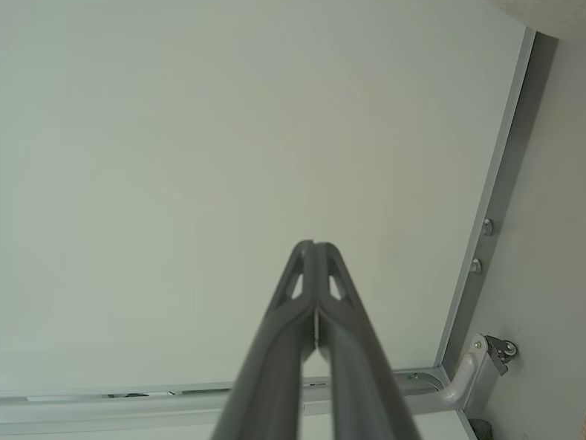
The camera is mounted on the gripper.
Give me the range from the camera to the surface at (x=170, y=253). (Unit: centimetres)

73.4 cm.

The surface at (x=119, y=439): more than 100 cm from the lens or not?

No.

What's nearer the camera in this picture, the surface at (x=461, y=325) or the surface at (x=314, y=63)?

The surface at (x=314, y=63).

